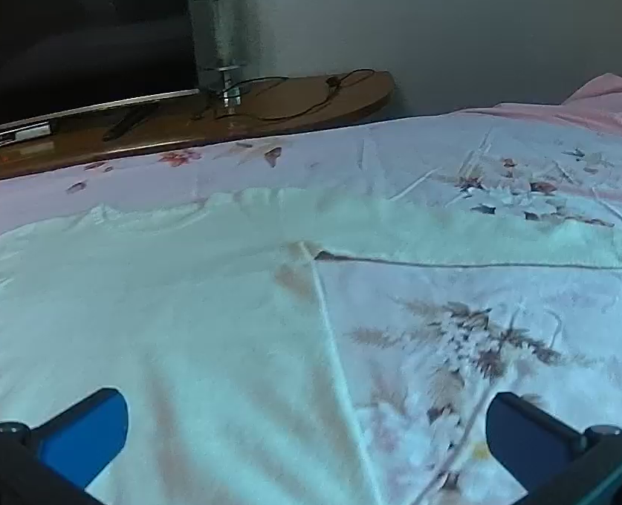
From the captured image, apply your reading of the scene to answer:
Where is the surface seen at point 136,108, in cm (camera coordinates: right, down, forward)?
(-43.4, -36.0, 130.6)

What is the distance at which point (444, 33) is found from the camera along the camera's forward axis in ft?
4.906

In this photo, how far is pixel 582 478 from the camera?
0.072m

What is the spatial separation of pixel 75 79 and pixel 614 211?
1163 millimetres

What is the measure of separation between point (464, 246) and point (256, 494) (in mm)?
360

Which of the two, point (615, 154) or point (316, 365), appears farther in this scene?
point (615, 154)

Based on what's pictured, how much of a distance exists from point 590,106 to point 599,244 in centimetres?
47.0

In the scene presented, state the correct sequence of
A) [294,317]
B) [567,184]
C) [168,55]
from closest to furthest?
[294,317] < [567,184] < [168,55]

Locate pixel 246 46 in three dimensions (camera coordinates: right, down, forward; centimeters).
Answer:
(-16.8, -53.9, 137.4)

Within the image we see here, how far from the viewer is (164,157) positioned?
86.1 centimetres

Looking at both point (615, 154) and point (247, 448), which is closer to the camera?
point (247, 448)

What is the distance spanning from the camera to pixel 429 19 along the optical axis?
57.90 inches

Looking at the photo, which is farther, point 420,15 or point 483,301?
point 420,15

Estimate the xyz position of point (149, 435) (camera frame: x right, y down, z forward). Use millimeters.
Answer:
(-119, 134, 381)

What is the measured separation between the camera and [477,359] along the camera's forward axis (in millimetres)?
436

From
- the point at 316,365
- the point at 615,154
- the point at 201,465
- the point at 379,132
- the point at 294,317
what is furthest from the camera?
the point at 379,132

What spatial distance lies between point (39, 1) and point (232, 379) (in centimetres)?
110.3

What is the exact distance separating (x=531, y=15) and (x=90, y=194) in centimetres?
139.0

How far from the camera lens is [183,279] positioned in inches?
21.86

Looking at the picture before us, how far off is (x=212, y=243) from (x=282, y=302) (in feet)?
0.460

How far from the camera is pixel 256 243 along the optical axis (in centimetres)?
60.3

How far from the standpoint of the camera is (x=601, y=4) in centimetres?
148.5

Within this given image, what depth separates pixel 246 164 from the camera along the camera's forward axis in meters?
0.811
